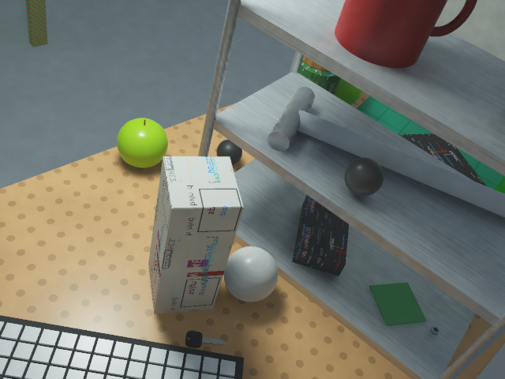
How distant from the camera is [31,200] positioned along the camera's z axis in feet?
2.257

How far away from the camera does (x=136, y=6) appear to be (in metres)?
2.622

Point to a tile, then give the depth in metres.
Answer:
[397,303], 0.682 metres

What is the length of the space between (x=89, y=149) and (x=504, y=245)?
1538mm

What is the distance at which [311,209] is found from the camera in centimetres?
73.3

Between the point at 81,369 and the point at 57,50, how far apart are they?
6.442 ft

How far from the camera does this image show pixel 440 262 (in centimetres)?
54.6

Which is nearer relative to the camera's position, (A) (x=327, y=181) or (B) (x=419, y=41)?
(B) (x=419, y=41)

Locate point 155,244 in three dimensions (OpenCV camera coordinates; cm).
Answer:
(-10.8, 6.1, 59.0)

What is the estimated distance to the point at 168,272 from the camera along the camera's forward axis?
0.557m

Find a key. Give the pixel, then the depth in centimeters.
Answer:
[200, 339], 59.9 centimeters

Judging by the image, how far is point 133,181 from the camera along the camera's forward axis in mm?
751

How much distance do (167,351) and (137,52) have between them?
1982 millimetres

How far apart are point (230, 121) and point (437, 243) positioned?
274 millimetres

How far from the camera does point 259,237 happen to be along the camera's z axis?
71.3cm

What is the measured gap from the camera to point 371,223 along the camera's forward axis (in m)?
0.563

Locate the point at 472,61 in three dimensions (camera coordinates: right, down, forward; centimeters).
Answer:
(23.0, -13.4, 55.2)

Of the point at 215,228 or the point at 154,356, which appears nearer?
the point at 215,228

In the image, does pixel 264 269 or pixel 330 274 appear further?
pixel 330 274
